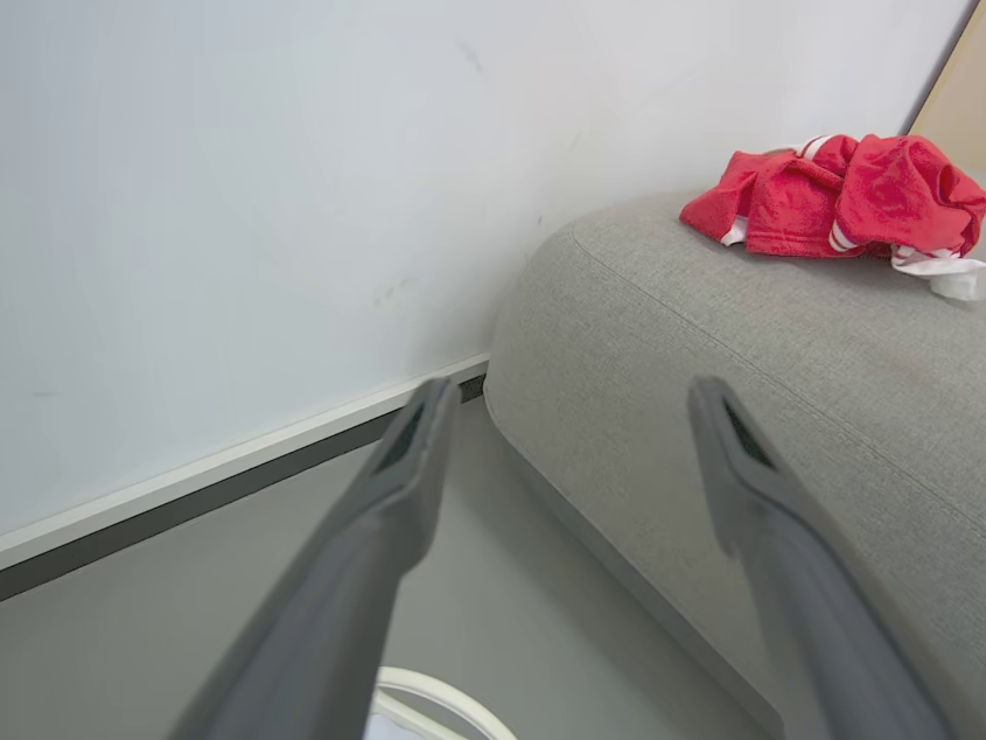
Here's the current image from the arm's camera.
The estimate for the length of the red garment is 23 centimetres.
